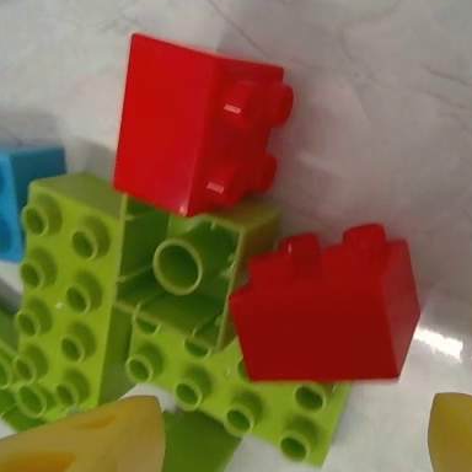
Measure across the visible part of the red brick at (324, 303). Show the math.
Real span ≈ 3.3 cm
Opposite edges: (314, 234), (336, 382)
Span in pixels = √((336 - 314)² + (382 - 234)²) = 150 px
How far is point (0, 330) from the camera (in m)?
0.16
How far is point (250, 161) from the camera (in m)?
0.10
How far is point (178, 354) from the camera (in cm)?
13.4
